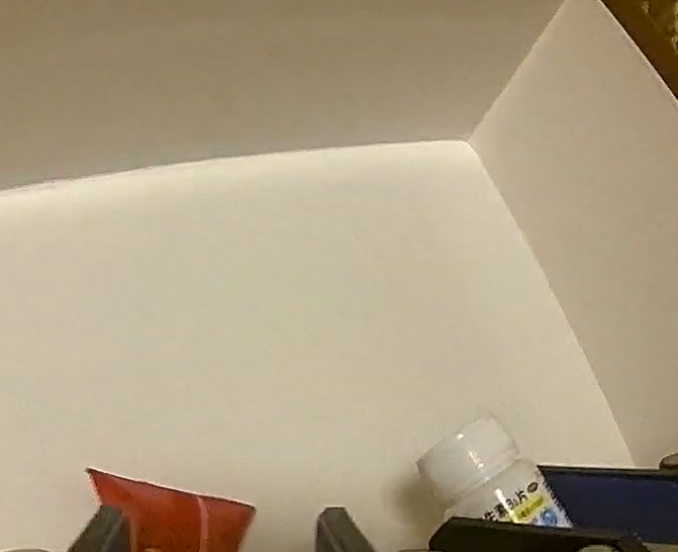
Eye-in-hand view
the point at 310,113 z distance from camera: 28.9 cm.
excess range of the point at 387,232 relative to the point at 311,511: 7.5 cm.
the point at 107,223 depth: 25.9 cm.
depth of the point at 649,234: 27.3 cm.
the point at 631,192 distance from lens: 27.8 cm.
